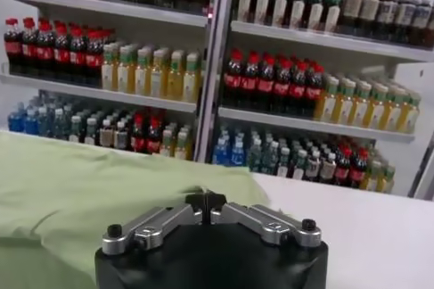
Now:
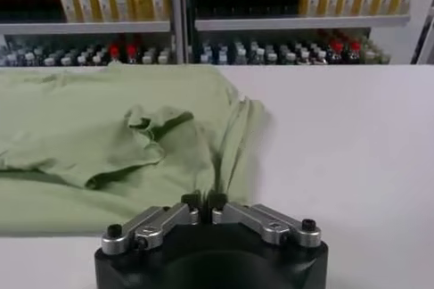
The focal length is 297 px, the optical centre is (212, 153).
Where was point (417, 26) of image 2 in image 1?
[421, 146]
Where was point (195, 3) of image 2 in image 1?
[222, 93]
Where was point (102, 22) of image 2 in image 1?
[133, 94]
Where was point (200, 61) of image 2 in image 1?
[218, 143]
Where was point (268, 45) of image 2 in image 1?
[282, 138]
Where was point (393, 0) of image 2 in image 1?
[400, 120]
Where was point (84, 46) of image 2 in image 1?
[110, 110]
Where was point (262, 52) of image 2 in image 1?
[276, 145]
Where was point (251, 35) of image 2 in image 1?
[267, 126]
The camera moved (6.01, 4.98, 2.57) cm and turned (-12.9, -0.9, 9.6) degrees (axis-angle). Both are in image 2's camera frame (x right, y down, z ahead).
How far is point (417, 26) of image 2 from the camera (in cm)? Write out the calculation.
Match in image 1: (421, 146)
Lens distortion: small
Without the rotation = (421, 146) rotated by (12.9, 0.9, -9.6) degrees = (428, 40)
Shift in y = 40 − 26 = 14 px
Pixels from centre = 40 − 153 = -113 px
Depth = (focal length × move down − pixels from centre × move ahead) / shift = (297 × 4.98 − (-113) × 2.57) / 14 = (1479.06 − (-290.41)) / 14 = 1769.47 / 14 = 126.4 cm
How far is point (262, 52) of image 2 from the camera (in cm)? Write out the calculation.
Match in image 1: (276, 145)
Lens distortion: small
Without the rotation = (276, 145) rotated by (12.9, 0.9, -9.6) degrees = (275, 65)
Shift in x = 275 − 262 = 13 px
Pixels from centre = 275 − 212 = 63 px
Depth = (focal length × move right − pixels from centre × move ahead) / shift = (297 × 6.01 − 63 × 2.57) / 13 = (1784.97 − 161.91) / 13 = 1623.06 / 13 = 124.9 cm
